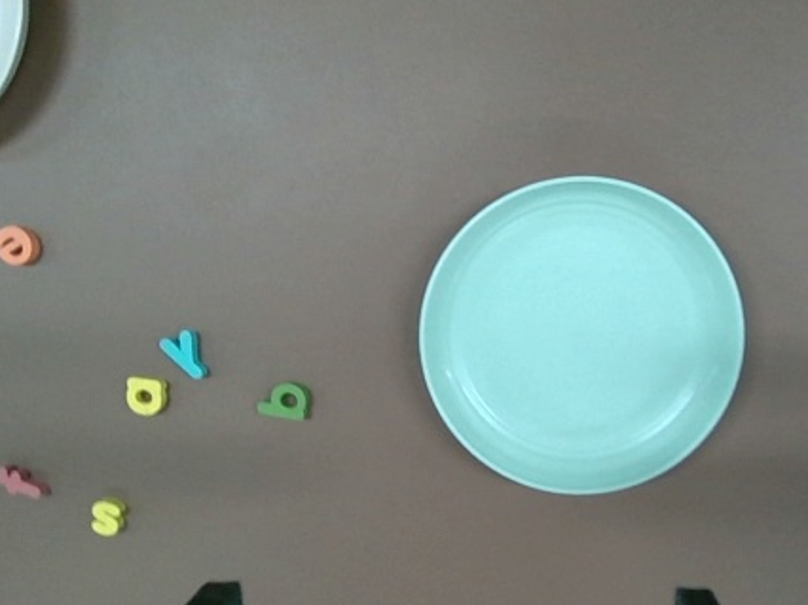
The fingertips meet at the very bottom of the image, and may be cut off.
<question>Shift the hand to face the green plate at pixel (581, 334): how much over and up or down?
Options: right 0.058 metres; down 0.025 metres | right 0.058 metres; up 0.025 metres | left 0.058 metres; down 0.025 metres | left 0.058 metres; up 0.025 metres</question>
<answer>right 0.058 metres; up 0.025 metres</answer>
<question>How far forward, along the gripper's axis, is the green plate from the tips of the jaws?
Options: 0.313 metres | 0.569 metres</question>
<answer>0.313 metres</answer>
